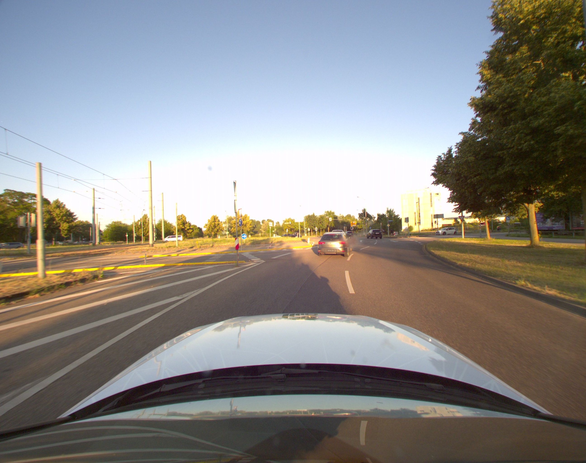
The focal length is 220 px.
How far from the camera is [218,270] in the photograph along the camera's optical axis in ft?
27.7

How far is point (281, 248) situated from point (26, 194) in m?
75.6

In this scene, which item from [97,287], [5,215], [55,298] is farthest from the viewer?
[5,215]

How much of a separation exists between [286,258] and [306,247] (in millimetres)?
6954

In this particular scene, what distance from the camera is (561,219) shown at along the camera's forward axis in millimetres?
30150

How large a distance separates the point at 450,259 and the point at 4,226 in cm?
8516

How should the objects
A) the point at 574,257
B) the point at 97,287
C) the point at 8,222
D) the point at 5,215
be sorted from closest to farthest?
the point at 97,287
the point at 574,257
the point at 8,222
the point at 5,215

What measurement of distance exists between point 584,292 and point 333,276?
5577 millimetres

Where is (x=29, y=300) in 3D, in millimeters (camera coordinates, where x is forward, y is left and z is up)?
(4913, 5989, -1544)

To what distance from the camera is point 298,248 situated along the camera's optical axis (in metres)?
18.0

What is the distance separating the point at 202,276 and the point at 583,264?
45.7 feet

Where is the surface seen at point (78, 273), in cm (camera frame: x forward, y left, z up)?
(723, 721, -141)

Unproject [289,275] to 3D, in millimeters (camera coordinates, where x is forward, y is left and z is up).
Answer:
(7445, 241, -1524)

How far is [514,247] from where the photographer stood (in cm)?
1579

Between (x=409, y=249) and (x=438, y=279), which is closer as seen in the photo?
(x=438, y=279)

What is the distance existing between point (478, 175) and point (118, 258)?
1980 centimetres

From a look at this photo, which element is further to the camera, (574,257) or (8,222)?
(8,222)

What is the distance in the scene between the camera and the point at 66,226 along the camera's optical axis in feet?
173

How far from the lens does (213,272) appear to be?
8.01 m

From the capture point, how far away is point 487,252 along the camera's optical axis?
12.9 m

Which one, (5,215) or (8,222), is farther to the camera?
(5,215)

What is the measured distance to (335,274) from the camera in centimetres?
755

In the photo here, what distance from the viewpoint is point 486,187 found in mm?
11492
